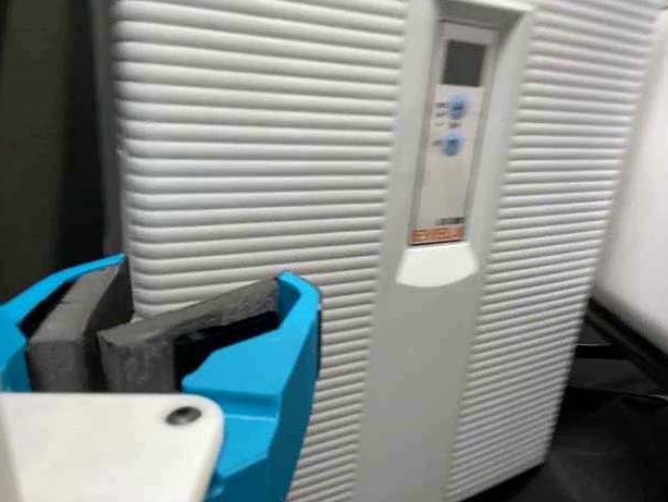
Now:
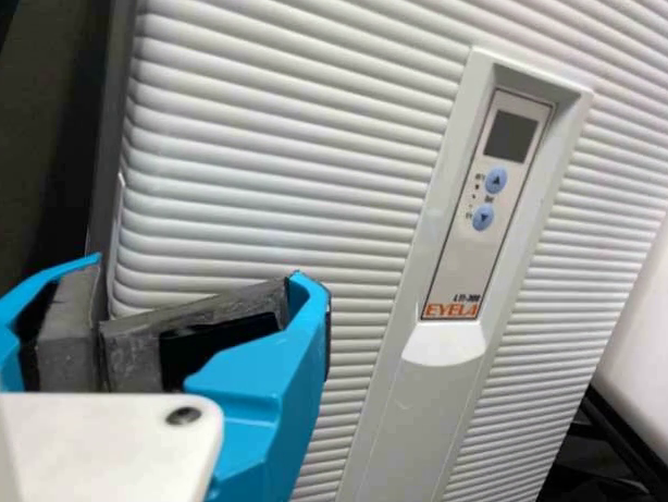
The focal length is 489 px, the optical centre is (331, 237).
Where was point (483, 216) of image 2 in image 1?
[451, 142]
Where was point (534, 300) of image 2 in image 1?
[516, 216]
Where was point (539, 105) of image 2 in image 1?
[485, 29]
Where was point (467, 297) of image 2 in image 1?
[450, 221]
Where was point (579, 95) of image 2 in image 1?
[523, 15]
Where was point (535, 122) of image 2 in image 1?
[484, 47]
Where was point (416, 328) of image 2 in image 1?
[406, 254]
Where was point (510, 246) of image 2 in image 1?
[483, 167]
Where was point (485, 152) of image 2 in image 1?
[443, 82]
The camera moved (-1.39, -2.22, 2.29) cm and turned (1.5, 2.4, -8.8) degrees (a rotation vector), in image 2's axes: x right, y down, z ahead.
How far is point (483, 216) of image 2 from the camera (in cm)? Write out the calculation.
In image 1: (451, 142)
Lens distortion: small
With the camera's turn undone = (451, 142) rotated by (-1.5, -2.4, 8.8) degrees = (441, 174)
Shift in x = 441 - 483 = -42 px
Pixels from centre = 441 - 331 = 110 px
Depth = (focal length × move right - pixels from centre × move ahead) / shift = (489 × (-1.39) - 110 × 2.29) / (-42) = (-679.71 - 251.9) / (-42) = -931.61 / (-42) = 22.2 cm
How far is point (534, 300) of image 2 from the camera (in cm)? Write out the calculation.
In image 1: (516, 216)
Lens distortion: small
With the camera's turn undone = (516, 216) rotated by (-1.5, -2.4, 8.8) degrees = (493, 256)
Shift in y = 256 - 300 = -44 px
Pixels from centre = 256 - 237 = 19 px
Depth = (focal length × move down - pixels from centre × move ahead) / shift = (489 × (-2.22) - 19 × 2.29) / (-44) = (-1085.58 - 43.51) / (-44) = -1129.09 / (-44) = 25.7 cm
